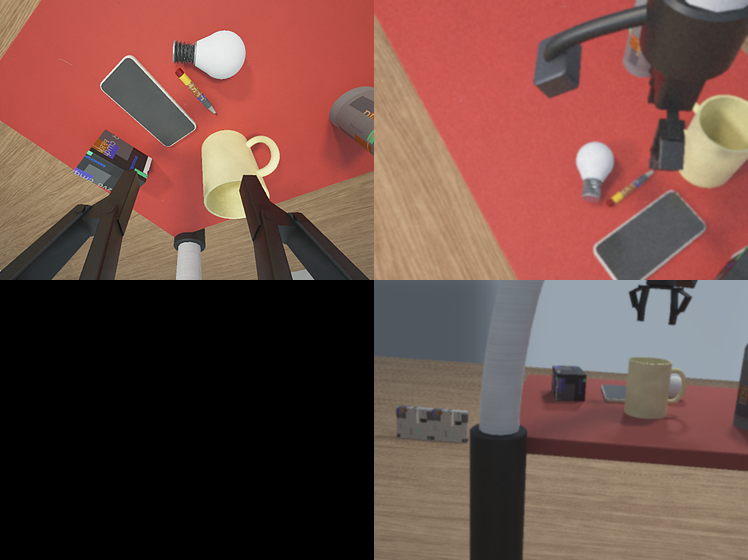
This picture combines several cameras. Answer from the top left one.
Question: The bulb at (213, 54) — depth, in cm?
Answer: The depth is 18.4 centimetres.

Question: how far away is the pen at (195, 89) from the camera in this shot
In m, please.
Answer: That's 0.245 metres.

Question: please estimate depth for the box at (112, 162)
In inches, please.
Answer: Depth: 10.7 inches.

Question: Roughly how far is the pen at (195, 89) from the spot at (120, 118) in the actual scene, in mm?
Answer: About 132 millimetres.

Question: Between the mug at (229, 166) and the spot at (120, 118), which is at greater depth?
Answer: I think the spot at (120, 118).

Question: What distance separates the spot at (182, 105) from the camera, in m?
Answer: Looks like 0.271 metres.

